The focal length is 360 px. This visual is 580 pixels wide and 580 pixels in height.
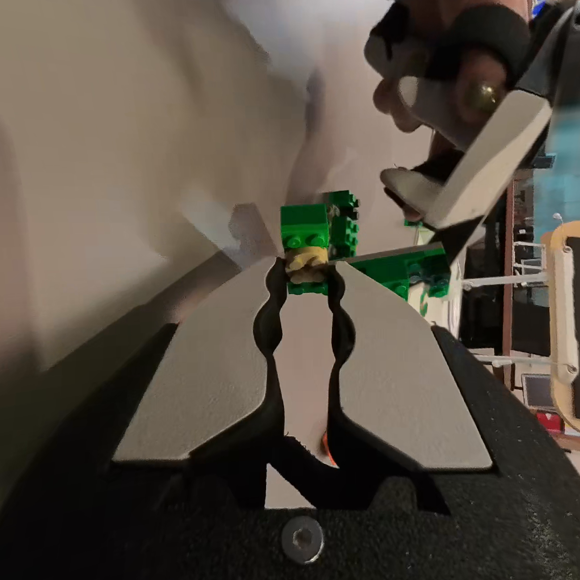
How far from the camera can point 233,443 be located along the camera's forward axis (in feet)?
0.218

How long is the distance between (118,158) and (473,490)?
11.9 cm

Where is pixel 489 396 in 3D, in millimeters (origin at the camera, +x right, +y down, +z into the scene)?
(42, 22, 74)

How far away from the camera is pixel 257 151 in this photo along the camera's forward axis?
163 millimetres

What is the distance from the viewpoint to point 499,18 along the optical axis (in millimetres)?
140

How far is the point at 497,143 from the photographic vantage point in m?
0.118

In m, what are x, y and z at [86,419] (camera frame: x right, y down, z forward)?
(-0.039, 0.025, 0.071)

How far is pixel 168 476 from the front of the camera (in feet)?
0.202

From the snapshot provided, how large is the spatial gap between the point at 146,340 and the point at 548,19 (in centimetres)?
19.6

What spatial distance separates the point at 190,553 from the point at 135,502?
0.048 feet

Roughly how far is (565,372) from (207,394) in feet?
1.810

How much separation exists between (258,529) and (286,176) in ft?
0.527

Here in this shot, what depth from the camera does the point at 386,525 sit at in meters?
0.050

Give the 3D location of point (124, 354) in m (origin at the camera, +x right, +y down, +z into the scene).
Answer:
(-0.049, 0.019, 0.110)

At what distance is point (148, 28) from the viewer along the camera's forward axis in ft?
0.378

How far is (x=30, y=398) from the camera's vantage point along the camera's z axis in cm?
9.0

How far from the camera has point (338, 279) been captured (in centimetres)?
11.3
